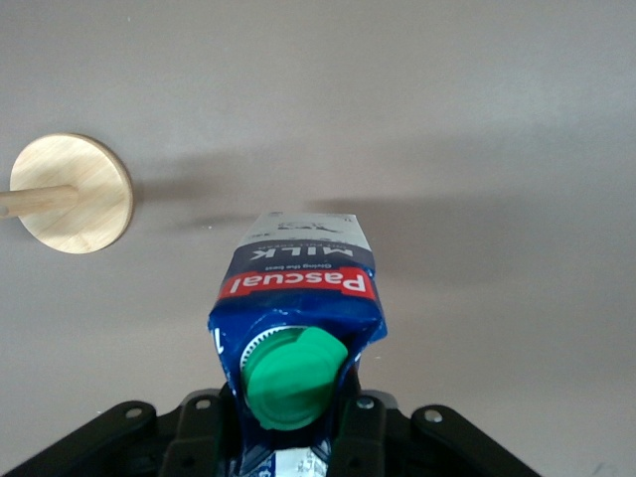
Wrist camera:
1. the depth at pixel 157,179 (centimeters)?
39
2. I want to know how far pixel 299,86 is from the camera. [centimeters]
37
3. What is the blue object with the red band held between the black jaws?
It is a carton of Pascual milk.
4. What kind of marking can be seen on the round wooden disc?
The pale wooden disc shows natural wood grain lines.
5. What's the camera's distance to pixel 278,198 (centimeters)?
40
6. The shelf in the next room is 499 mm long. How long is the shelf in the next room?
The shelf in the next room is 499 mm long.
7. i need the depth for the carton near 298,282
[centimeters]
14
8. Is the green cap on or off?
On and closed
